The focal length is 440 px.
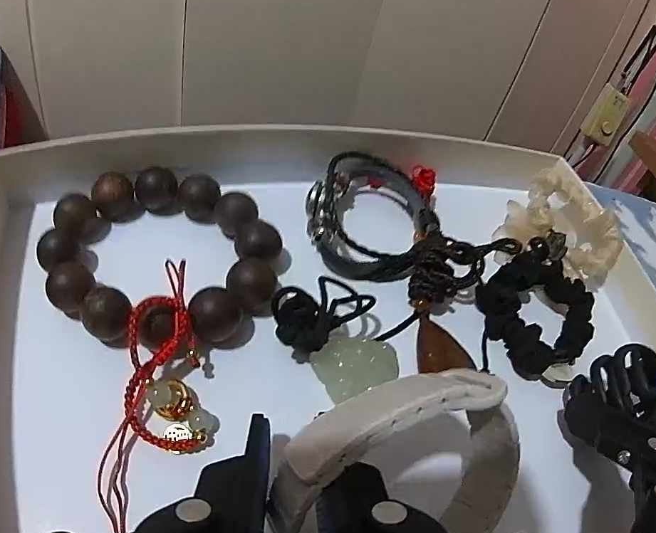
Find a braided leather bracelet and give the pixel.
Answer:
(362, 215)

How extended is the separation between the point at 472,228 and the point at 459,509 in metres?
0.152

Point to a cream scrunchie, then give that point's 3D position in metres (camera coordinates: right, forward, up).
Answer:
[568, 223], at (0.141, 0.230, 0.029)

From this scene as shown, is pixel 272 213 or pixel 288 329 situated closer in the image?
pixel 288 329

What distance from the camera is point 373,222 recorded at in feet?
0.707

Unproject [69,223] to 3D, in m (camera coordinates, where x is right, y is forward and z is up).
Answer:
(-0.100, 0.151, 0.019)

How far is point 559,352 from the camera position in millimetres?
181

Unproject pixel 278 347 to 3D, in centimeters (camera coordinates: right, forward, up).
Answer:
(-1.8, 15.9, -3.0)

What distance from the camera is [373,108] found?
3.361 ft

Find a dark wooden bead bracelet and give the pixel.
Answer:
[155,255]

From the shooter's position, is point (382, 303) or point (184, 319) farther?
point (382, 303)

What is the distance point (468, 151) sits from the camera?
0.237 meters

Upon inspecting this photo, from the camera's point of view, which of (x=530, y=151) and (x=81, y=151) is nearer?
(x=81, y=151)

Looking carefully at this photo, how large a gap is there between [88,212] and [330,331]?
107mm

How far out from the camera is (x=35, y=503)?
10.0cm

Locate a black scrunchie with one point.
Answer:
(540, 315)

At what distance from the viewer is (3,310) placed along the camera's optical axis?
0.135 m

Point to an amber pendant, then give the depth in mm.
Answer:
[444,347], 166 mm

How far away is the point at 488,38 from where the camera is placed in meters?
0.909

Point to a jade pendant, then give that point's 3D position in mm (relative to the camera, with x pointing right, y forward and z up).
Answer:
(351,368), at (9, 155, -37)

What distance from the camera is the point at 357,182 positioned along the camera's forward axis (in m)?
0.228

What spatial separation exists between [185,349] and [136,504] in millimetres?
57

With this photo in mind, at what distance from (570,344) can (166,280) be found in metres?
0.184
